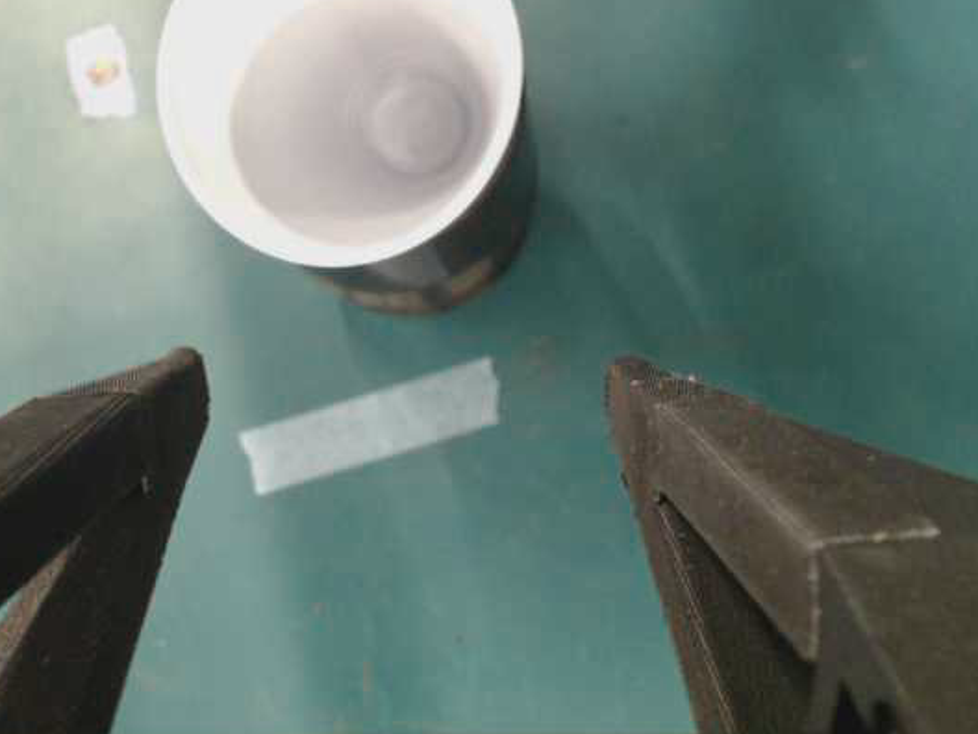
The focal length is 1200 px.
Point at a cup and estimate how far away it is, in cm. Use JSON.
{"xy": [339, 78], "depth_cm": 31.3}
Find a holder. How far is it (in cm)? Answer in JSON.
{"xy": [452, 264], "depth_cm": 28.3}
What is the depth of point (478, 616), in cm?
30.8
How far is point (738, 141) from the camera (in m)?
0.325
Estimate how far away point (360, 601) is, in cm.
31.4
